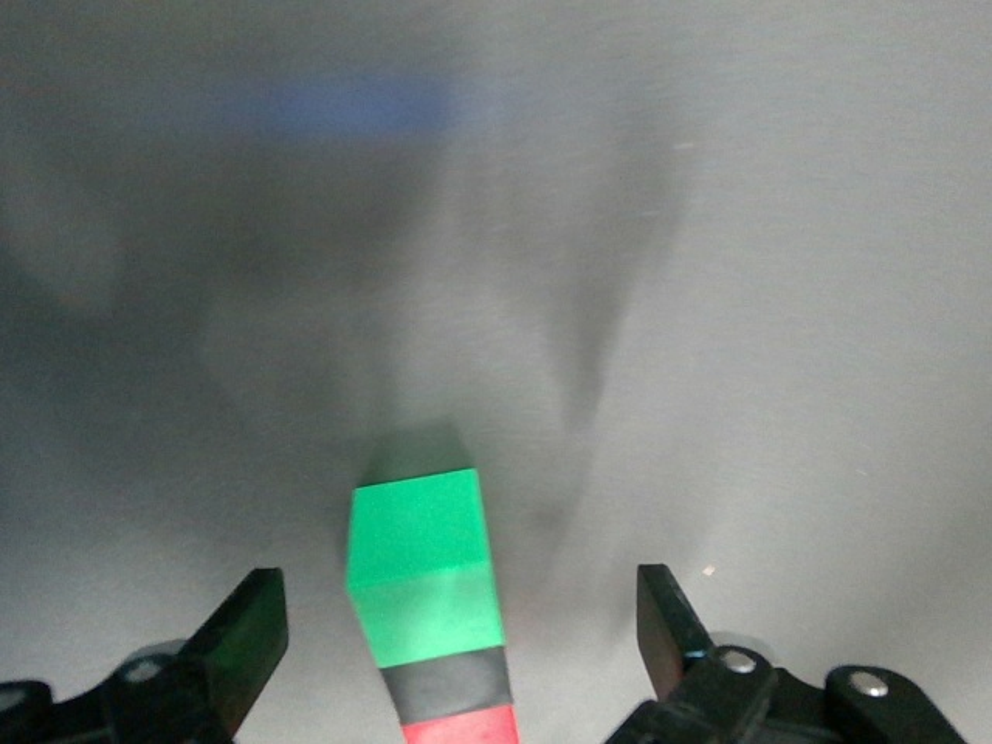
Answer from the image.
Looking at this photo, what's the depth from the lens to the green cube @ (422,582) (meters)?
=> 0.15 m
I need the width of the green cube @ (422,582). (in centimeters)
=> 3 cm
